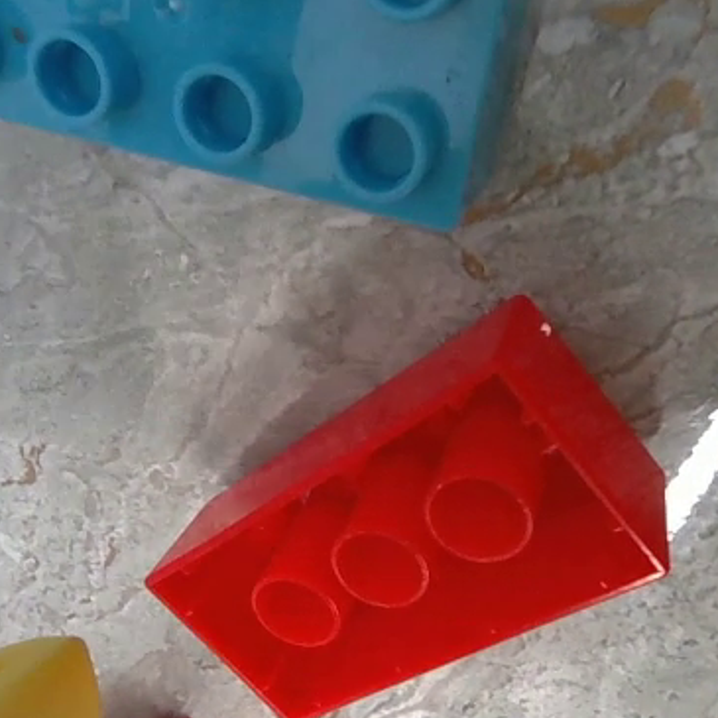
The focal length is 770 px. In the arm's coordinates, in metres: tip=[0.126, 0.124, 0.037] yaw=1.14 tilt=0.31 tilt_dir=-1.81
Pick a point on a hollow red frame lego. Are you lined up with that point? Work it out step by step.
Hollow red frame lego: at (477, 502)
Going straight down, the gripper lands at: (442, 615)
Offset right in the picture ≈ 0.005 m
Offset up in the picture ≈ 0.021 m
Picture right, in the arm's axes = (cos(yaw), sin(yaw)) = (cos(1.14), sin(1.14)) = (0.418, 0.909)
Picture up, in the arm's axes = (-sin(yaw), cos(yaw)) = (-0.909, 0.418)
Move = offset right × picture right + offset up × picture up = 0.005 × (0.418, 0.909) + 0.021 × (-0.909, 0.418) = (-0.017, 0.013) m
Target = tip + move = (0.126, 0.124) + (-0.017, 0.013) = (0.109, 0.137) m
Length of the move = √((-0.017)² + 0.013²) = 0.021 m
Lined up (within 0.02 m)? 0.021 ≥ 0.02, so no
